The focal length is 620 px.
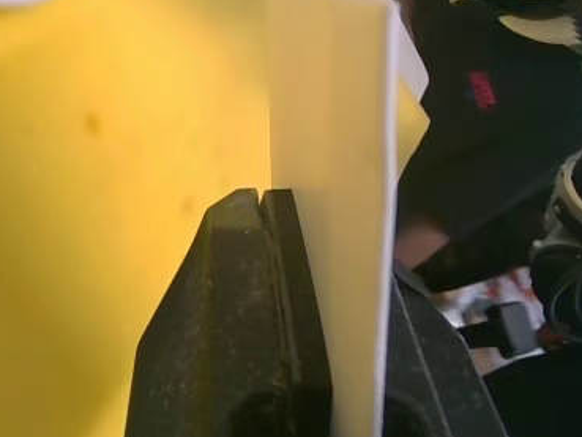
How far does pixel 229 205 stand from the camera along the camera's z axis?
0.081 metres

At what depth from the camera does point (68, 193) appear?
0.161 metres

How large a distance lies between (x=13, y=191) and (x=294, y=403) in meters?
0.111

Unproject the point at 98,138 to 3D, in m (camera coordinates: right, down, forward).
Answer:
(-0.057, -0.024, 0.177)

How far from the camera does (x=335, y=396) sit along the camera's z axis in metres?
0.062

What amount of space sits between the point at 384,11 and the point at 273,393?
3.6cm

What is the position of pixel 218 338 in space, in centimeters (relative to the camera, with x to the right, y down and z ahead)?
(-0.7, 1.2, 6.3)

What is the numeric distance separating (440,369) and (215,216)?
0.101 ft

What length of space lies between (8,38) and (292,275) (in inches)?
5.21

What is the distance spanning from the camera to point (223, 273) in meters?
0.068

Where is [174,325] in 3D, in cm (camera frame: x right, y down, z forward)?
(-1.2, 1.1, 6.5)

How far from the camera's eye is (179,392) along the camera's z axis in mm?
60

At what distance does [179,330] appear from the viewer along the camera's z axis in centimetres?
6.5

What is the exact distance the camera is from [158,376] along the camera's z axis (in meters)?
0.062

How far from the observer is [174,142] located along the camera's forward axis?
0.209 meters

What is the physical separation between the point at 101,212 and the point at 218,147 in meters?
0.073

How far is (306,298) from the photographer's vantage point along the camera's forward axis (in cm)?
6.6

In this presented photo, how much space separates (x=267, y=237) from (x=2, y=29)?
0.126 m
